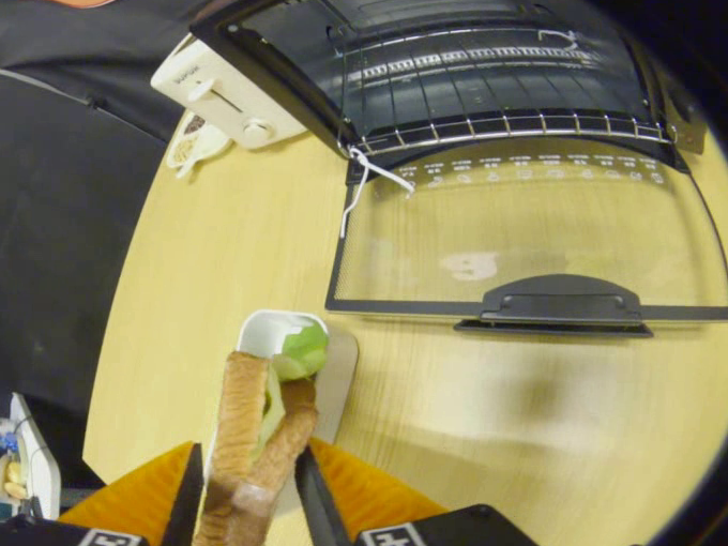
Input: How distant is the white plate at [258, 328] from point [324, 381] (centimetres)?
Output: 6.7 cm
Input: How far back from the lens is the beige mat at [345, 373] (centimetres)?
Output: 22.7 cm
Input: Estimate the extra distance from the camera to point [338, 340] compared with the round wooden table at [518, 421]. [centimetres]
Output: 5.0 cm
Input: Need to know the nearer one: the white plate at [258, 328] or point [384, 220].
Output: the white plate at [258, 328]
